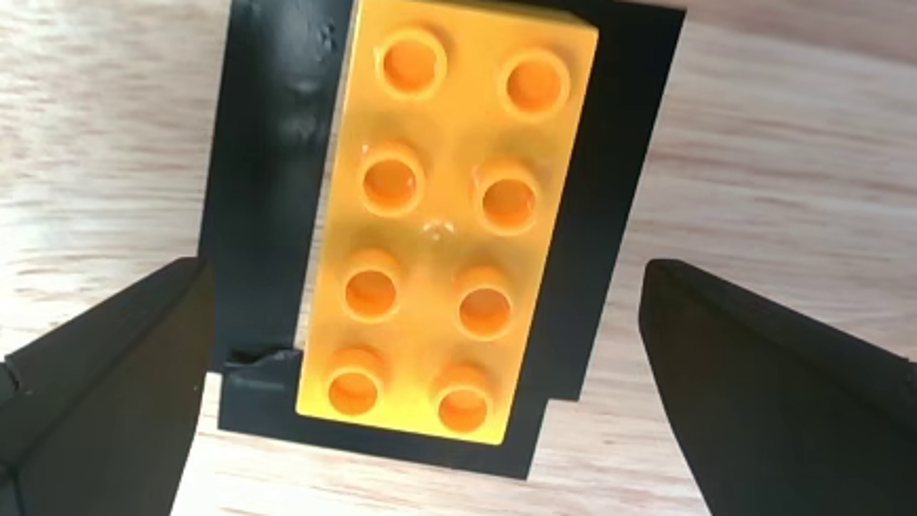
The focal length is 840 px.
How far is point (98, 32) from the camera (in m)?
0.136
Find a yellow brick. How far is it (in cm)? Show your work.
Pixel: (450, 236)
Edge pixels: (326, 196), (550, 236)
Size in pixels = sqrt((550 - 326)^2 + (236 - 196)^2) = 228 px
Real size ≈ 3.2 cm
Distance = focal length * real size / size in pixels = 840 * 3.2 / 228 = 11.8 cm
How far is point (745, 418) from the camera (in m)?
0.083
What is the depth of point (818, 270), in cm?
14.4
